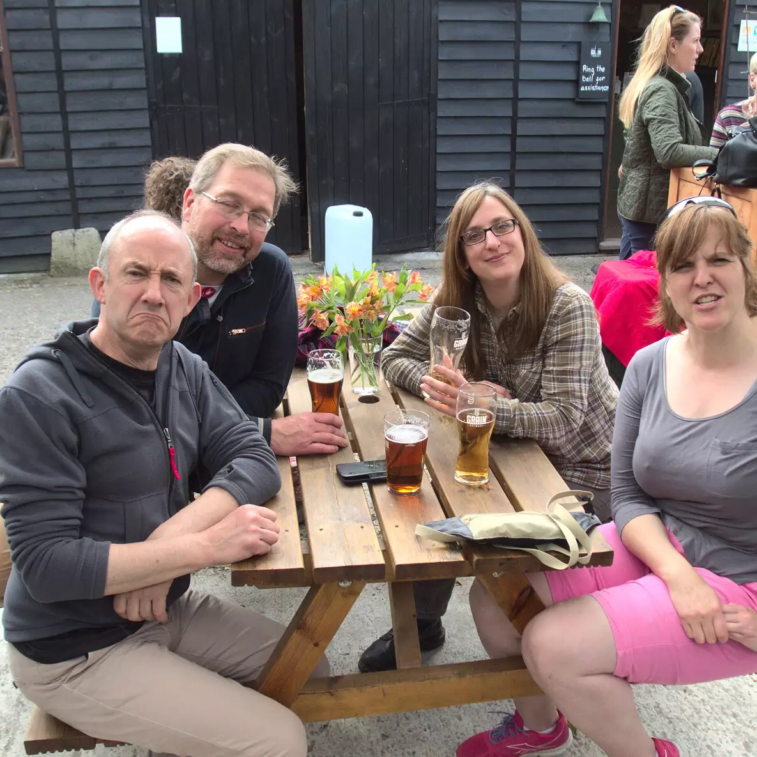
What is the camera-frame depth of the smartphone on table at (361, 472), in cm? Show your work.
Edge pixels: (337, 474), (386, 469)
Real size parallel to the image plane ≈ 11.6 cm
Size in the image = √((386 - 337)² + (474 - 469)²) = 49 px
Focal length ≈ 850 px
Depth = focal length · real size / size in the image = 850 · 11.6 / 49 = 201.2 cm
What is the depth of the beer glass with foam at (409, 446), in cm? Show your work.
Edge pixels: (407, 409), (403, 494)
Real size parallel to the image plane ≈ 19.1 cm
Size in the image = √((407 - 403)² + (494 - 409)²) = 85 px
Depth = focal length · real size / size in the image = 850 · 19.1 / 85 = 191.0 cm
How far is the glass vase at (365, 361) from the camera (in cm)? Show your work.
Edge pixels: (366, 337), (362, 396)
Real size parallel to the image plane ≈ 17.4 cm
Size in the image = √((366 - 362)² + (396 - 337)²) = 59 px
Depth = focal length · real size / size in the image = 850 · 17.4 / 59 = 250.7 cm
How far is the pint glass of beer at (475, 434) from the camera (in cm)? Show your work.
Edge pixels: (480, 381), (470, 486)
Real size parallel to the image plane ≈ 23.6 cm
Size in the image = √((480 - 470)² + (486 - 381)²) = 105 px
Depth = focal length · real size / size in the image = 850 · 23.6 / 105 = 191.0 cm
